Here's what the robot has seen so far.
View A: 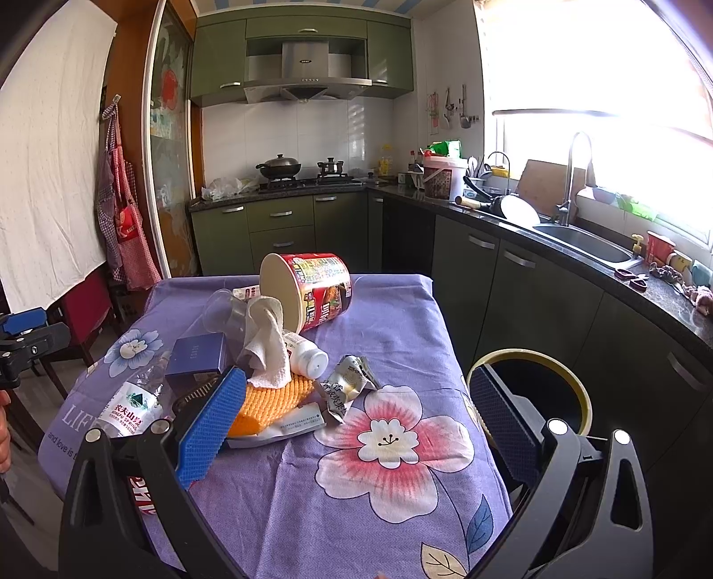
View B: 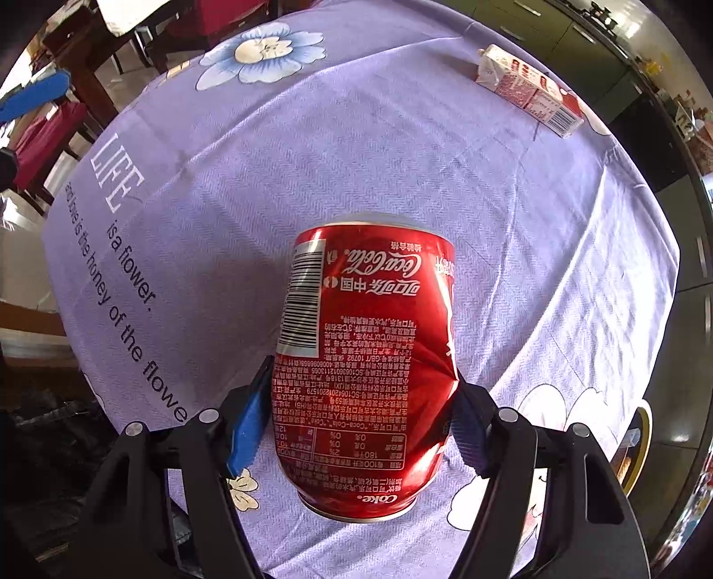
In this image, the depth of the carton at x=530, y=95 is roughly seventeen centimetres.
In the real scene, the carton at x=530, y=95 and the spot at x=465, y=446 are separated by twenty-nine centimetres, point to point.
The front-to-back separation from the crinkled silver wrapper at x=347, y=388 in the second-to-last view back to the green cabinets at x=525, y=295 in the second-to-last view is forty-three centimetres.
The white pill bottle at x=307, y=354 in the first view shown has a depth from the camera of thirty-two centimetres.
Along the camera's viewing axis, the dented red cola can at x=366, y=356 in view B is nine centimetres out.
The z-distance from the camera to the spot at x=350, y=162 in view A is two hundred twenty-three centimetres.
